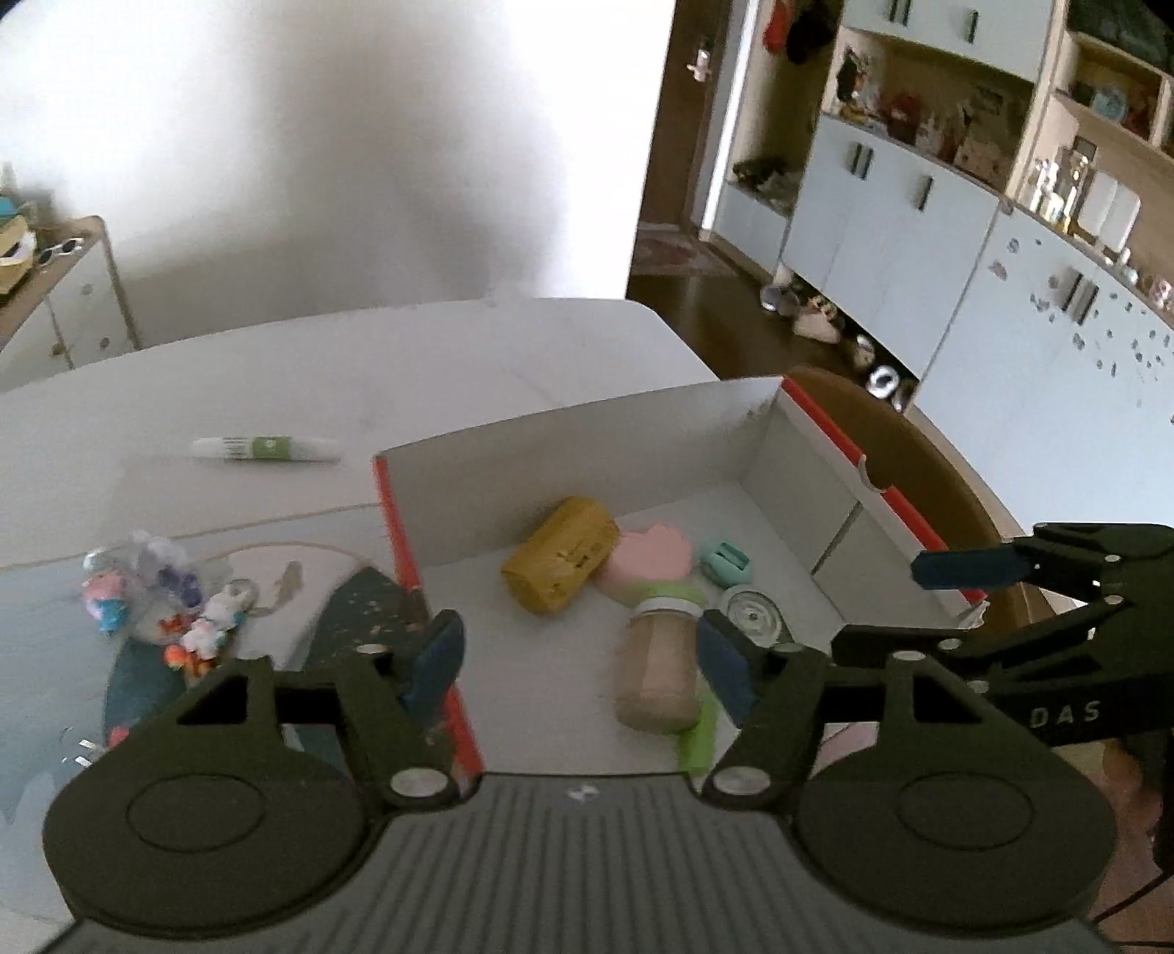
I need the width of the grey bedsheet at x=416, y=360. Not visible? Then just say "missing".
missing
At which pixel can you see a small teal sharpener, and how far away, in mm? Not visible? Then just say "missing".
x=725, y=562, 352 millimetres
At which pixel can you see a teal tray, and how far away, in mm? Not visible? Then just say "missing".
missing
